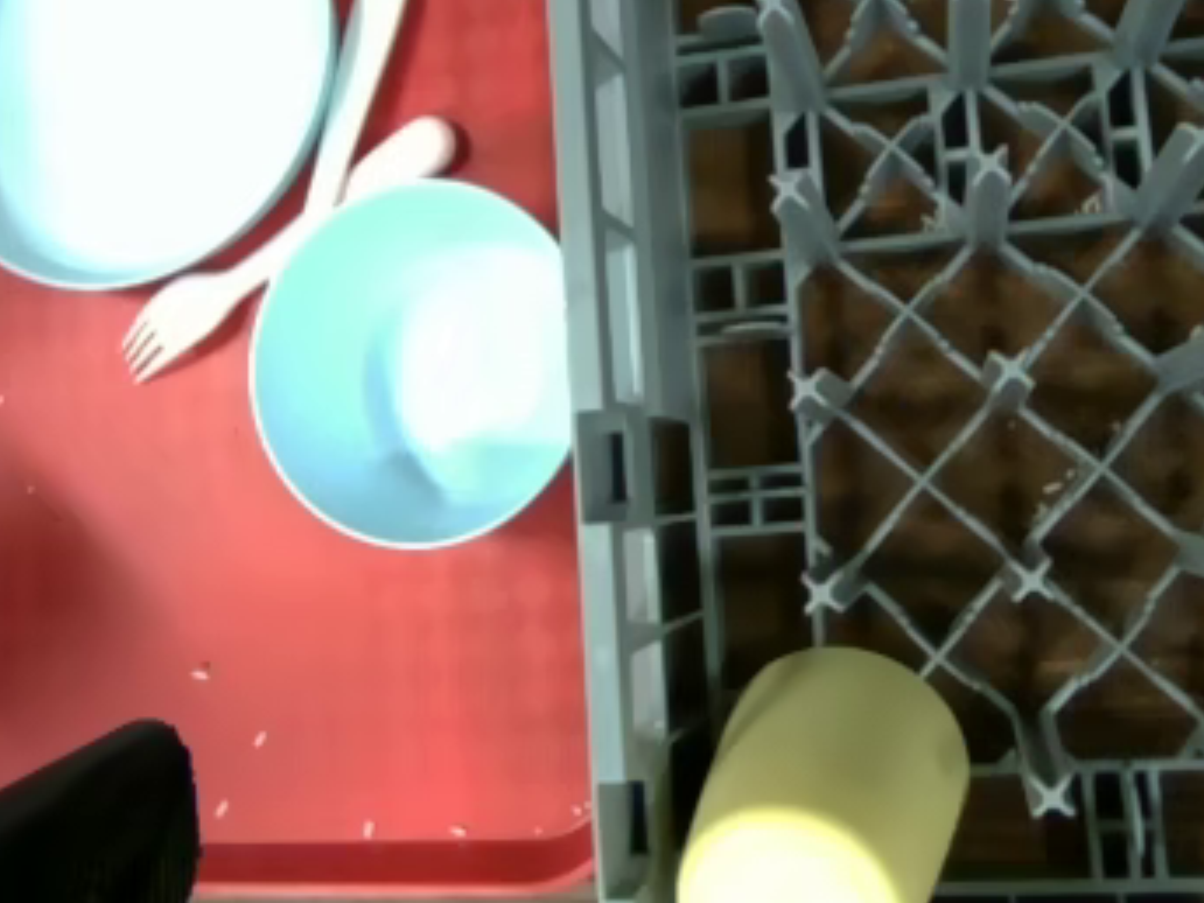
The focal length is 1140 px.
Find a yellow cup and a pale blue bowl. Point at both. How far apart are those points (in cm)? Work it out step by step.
Yellow cup: pixel (845, 771), depth ≈ 28.8 cm
Pale blue bowl: pixel (407, 351), depth ≈ 41.4 cm
Offset in the image plane ≈ 18.2 cm
Depth offset = 41.4 - 28.8 = 12.6 cm
Total distance = √(offset in the image plane² + depth offset²) = √(18.2² + 12.6²) = 22.1 cm
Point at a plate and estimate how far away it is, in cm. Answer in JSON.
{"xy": [127, 15], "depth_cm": 45.2}
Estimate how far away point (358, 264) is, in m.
0.397
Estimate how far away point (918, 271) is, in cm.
37.6
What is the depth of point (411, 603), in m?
0.408
